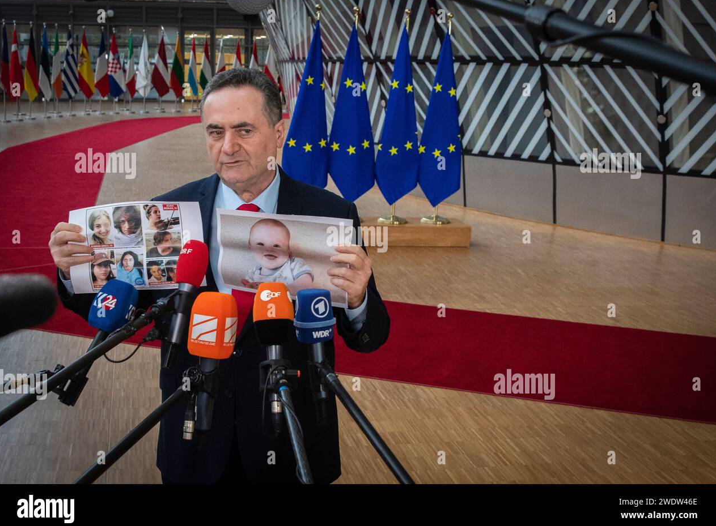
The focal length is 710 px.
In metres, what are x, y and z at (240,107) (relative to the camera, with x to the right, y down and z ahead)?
(-0.33, -0.44, 2.00)

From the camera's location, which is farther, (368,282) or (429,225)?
(429,225)

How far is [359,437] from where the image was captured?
4284 millimetres

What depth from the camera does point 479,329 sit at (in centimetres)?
631

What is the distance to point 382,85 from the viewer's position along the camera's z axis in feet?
47.6

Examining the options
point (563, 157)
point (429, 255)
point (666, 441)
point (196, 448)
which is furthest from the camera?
point (563, 157)

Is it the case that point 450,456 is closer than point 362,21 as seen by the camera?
Yes

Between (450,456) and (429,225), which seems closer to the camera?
(450,456)

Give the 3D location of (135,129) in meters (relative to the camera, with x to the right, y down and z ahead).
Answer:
(-7.32, -4.40, 23.28)

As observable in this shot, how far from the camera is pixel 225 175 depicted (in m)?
2.05

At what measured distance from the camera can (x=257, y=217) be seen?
1.75 meters

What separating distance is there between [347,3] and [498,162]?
5.06 metres

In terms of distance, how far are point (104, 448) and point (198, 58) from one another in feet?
120

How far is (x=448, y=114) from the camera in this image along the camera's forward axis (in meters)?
9.63

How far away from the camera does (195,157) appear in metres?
17.4

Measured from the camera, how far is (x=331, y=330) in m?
1.54

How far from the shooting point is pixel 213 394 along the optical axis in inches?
56.4

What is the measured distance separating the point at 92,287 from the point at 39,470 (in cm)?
236

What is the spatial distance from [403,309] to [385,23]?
8.53m

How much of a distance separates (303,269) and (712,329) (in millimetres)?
5943

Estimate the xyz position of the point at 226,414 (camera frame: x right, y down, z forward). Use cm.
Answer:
(-39, 45, 208)

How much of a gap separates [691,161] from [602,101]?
62.8 inches

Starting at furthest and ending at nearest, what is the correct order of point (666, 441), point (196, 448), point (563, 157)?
point (563, 157), point (666, 441), point (196, 448)
